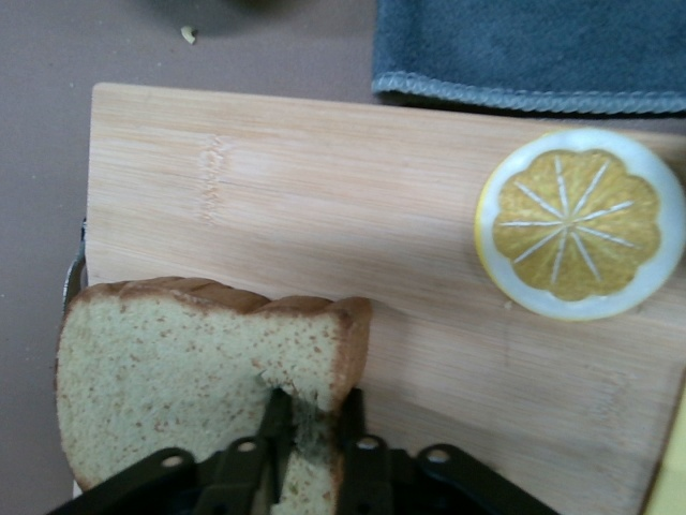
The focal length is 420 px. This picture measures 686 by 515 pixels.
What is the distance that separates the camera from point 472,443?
0.485 ft

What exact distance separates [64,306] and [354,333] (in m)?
0.173

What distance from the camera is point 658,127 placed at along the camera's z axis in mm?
129

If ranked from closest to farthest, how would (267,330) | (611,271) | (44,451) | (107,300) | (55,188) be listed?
(611,271), (267,330), (107,300), (55,188), (44,451)

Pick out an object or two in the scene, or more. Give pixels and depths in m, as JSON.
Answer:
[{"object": "lemon slice", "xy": [581, 224], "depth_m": 0.128}]

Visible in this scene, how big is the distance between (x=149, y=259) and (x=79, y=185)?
0.065 meters

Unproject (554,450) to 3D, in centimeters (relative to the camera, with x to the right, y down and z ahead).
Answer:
(7.1, 6.4, 13.9)

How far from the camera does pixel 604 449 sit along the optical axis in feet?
0.438

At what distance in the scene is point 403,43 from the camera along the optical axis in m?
0.144

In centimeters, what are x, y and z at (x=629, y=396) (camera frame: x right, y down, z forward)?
(9.0, 4.3, 13.0)

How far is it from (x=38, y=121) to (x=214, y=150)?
0.120 metres

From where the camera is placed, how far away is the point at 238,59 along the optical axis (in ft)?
0.573

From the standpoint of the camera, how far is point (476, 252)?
0.141 metres

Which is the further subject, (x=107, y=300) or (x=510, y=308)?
(x=107, y=300)

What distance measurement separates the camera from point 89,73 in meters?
0.201

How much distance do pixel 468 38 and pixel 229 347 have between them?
0.139 metres

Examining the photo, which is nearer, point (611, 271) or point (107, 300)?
point (611, 271)

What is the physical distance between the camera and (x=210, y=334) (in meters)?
0.157
